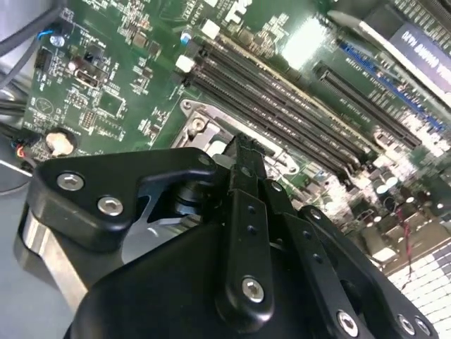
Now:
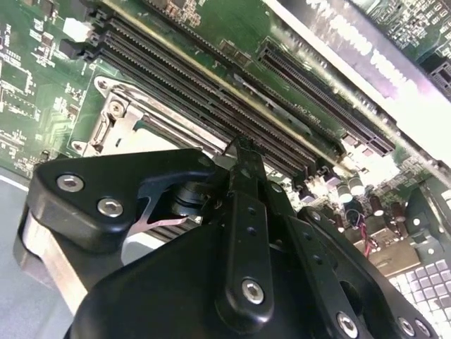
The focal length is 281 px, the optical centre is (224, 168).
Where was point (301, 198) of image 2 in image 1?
[348, 191]
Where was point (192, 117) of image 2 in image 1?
[259, 129]
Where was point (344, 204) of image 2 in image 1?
[379, 195]
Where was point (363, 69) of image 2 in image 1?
[431, 76]
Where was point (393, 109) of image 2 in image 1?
[450, 100]
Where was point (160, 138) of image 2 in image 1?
hidden
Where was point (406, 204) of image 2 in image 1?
[428, 193]
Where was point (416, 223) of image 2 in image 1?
[439, 207]
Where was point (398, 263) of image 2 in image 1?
[431, 241]
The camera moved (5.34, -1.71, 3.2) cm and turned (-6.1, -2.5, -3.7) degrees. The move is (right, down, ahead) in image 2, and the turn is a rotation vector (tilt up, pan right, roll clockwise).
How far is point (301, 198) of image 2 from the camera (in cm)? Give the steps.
Same point in image 1: (348, 191)
Lens distortion: small
With the camera's turn undone = (348, 191) rotated by (6.1, 2.5, 3.7) degrees = (362, 170)
Parallax in x = 362 − 301 = 61 px
Pixels from centre = 362 − 224 = 138 px
Depth = (focal length × move right − pixels from centre × move ahead) ÷ parallax = (281 × 5.34 − 138 × 3.2) ÷ 61 = (1500.54 − 441.6) ÷ 61 = 1058.94 ÷ 61 = 17.4 cm
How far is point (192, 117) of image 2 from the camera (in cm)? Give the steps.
Same point in image 1: (259, 129)
Lens distortion: small
With the camera's turn undone = (259, 129) rotated by (6.1, 2.5, 3.7) degrees = (276, 100)
Parallax in x = 276 − 192 = 84 px
Pixels from centre = 276 − 224 = 52 px
Depth = (focal length × move right − pixels from centre × move ahead) ÷ parallax = (281 × 5.34 − 52 × 3.2) ÷ 84 = (1500.54 − 166.4) ÷ 84 = 1334.14 ÷ 84 = 15.9 cm
